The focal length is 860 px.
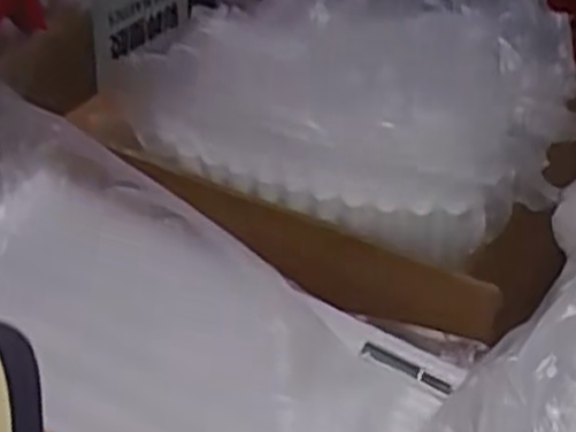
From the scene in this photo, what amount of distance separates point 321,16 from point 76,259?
321 millimetres

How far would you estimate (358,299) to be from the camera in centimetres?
73.9

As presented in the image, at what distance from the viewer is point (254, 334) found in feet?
1.89

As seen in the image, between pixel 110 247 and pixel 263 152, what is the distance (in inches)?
5.92

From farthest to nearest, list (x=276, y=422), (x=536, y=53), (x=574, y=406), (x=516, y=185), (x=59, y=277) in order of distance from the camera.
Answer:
(x=536, y=53), (x=516, y=185), (x=59, y=277), (x=276, y=422), (x=574, y=406)

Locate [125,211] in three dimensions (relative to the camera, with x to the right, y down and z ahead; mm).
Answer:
(-127, -3, 688)

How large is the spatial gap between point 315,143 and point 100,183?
17.3 centimetres

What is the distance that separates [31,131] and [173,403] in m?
0.27

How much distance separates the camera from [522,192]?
2.451ft

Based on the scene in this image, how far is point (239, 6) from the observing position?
888 millimetres

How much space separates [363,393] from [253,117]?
9.79 inches

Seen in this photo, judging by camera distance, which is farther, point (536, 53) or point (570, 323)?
point (536, 53)

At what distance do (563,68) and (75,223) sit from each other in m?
0.47

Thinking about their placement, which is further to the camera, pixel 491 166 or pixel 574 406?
pixel 491 166

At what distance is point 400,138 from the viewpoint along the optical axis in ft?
2.25

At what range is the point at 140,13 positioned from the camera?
2218mm

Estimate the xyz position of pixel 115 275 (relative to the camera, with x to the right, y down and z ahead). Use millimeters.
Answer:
(-127, 44, 646)

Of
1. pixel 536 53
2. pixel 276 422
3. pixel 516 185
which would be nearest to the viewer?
pixel 276 422

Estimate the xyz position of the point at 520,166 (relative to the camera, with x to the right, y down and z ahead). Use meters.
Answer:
(0.204, -0.044, 0.738)

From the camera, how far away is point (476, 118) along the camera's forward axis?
28.30 inches

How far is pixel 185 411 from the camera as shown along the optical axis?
1.827 feet

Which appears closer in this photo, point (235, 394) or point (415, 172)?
point (235, 394)

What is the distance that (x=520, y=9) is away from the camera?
838 mm
